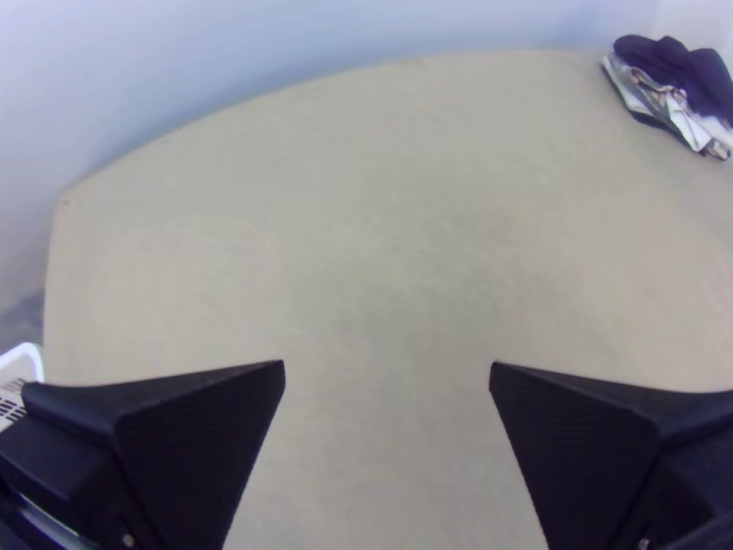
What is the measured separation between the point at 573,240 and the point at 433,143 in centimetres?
19.3

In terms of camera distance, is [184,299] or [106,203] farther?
[106,203]

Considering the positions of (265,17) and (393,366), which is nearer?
(393,366)

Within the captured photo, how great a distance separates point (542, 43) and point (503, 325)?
667 millimetres

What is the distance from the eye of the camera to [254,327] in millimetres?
291

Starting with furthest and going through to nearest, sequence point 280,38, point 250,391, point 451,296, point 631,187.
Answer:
1. point 280,38
2. point 631,187
3. point 451,296
4. point 250,391

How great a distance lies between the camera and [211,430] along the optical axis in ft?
0.22

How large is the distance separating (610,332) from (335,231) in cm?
28.6

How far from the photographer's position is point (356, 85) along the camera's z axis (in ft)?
1.46

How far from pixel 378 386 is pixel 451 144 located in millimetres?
284

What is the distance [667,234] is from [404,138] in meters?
0.36

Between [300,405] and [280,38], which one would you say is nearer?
[300,405]

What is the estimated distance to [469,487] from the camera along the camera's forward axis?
227 mm

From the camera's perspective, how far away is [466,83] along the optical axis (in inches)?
17.66

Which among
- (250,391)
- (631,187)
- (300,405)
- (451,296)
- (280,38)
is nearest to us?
(250,391)

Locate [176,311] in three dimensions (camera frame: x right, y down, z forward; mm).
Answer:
(-181, 33, 299)

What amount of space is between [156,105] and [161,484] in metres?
0.52

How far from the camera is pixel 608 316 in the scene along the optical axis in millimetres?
284

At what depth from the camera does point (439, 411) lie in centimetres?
25.6

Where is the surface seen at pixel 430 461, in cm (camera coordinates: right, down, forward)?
(4.7, 14.3, 23.8)

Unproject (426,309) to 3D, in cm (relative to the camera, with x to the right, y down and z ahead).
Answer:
(5.0, 2.9, 29.4)

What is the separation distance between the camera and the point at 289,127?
405mm

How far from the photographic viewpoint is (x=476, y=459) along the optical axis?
23.7 centimetres
